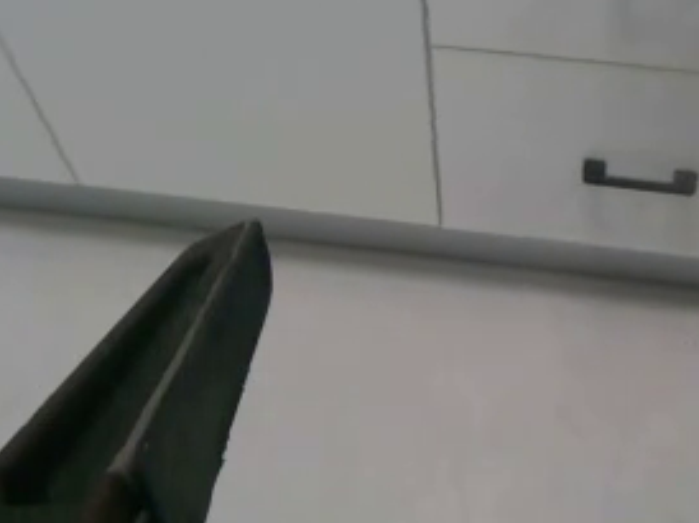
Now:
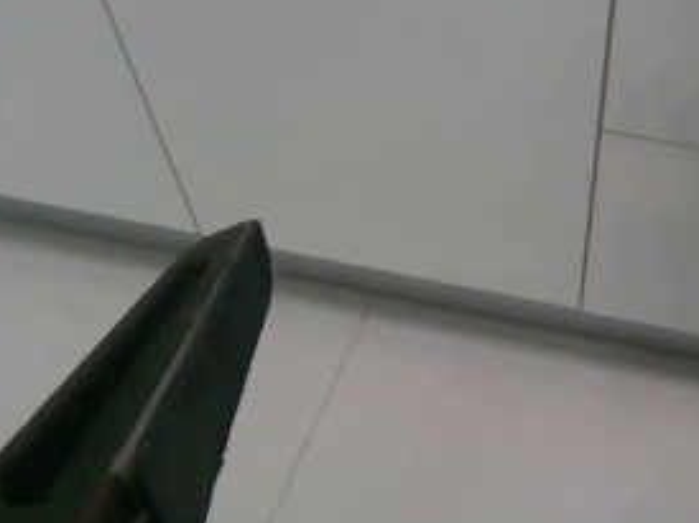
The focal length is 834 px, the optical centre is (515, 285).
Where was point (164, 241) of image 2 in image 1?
[48, 201]
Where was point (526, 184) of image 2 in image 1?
[371, 104]
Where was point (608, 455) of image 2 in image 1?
[479, 360]
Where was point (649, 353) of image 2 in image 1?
[516, 271]
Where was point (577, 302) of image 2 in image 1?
[436, 219]
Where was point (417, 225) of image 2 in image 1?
[279, 155]
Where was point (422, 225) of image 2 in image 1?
[284, 155]
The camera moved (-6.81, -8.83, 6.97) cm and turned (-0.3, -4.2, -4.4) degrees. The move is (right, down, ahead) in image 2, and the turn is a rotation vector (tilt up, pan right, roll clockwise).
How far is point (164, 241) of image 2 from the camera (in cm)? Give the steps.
Match in image 1: (48, 201)
Lens distortion: small
Without the rotation = (48, 201) rotated by (0.3, 4.2, 4.4) degrees = (133, 168)
Shift in y = 168 − 241 = -73 px
Pixels from centre = 168 − 285 = -117 px
Depth = (focal length × move down − pixels from centre × move ahead) ÷ shift = (834 × (-8.83) − (-117) × 6.97) ÷ (-73) = (-7364.22 − (-815.49)) ÷ (-73) = -6548.73 ÷ (-73) = 89.7 cm
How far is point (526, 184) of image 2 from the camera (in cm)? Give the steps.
Match in image 1: (371, 104)
Lens distortion: small
Without the rotation = (371, 104) rotated by (0.3, 4.2, 4.4) degrees = (447, 93)
Shift in y = 93 − 184 = -91 px
Pixels from centre = 93 − 285 = -192 px
Depth = (focal length × move down − pixels from centre × move ahead) ÷ shift = (834 × (-8.83) − (-192) × 6.97) ÷ (-91) = (-7364.22 − (-1338.24)) ÷ (-91) = -6025.98 ÷ (-91) = 66.2 cm
